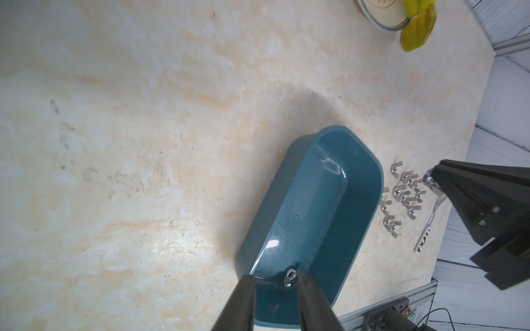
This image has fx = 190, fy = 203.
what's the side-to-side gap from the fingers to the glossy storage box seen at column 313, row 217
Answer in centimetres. Roughly 7.3 centimetres right.
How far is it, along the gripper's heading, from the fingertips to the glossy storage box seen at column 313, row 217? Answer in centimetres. Around 18.1 centimetres forward.
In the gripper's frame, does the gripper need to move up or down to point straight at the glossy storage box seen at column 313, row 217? The gripper should go down.
